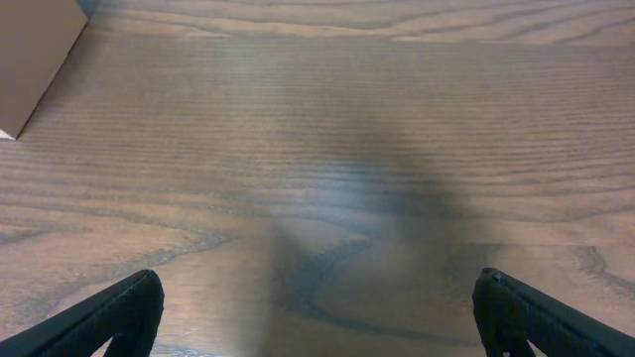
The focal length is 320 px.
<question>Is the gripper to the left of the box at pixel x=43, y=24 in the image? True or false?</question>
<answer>false</answer>
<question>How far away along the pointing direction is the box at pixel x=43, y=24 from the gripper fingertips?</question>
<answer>20.1 cm.</answer>
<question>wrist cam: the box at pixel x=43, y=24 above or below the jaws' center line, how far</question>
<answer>Jog 7.6 cm up.</answer>
